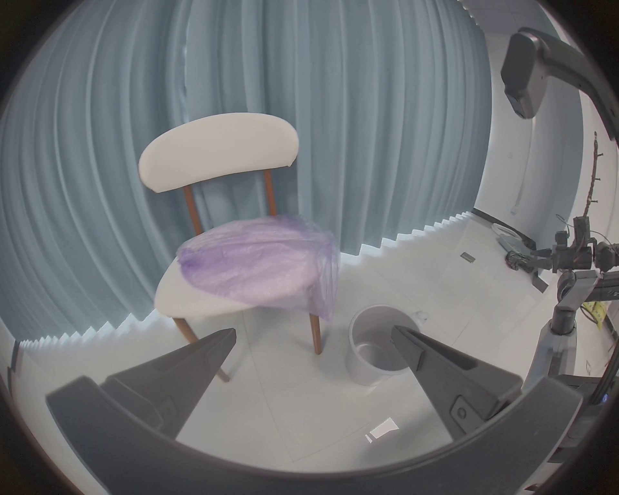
Prompt: Identify whichever of point (393, 223) and point (332, 147) lies farther from the camera.
A) point (393, 223)
B) point (332, 147)
Response: A

Prompt: How far does the camera sit from point (379, 187)?
A) 168.0 centimetres
B) 92.7 centimetres
Response: B

Prompt: Distance, point (225, 181) to point (359, 227)?
A) 348.1 centimetres
B) 160.3 centimetres
C) 73.8 centimetres
Response: C

Prompt: Report the depth value at point (240, 278).
A) 285.5 centimetres
B) 64.7 centimetres
C) 30.8 centimetres
D) 135.9 centimetres
Response: C

Prompt: Report the depth value at point (421, 121).
A) 38.2 centimetres
B) 151.6 centimetres
C) 76.1 centimetres
D) 19.1 centimetres
Response: C

Prompt: Tell me the distance from the viewpoint to point (225, 181).
A) 60.4 centimetres
B) 94.7 centimetres
Response: A

Prompt: depth from camera for point (359, 227)
A) 95.4 centimetres
B) 63.0 centimetres
Response: A

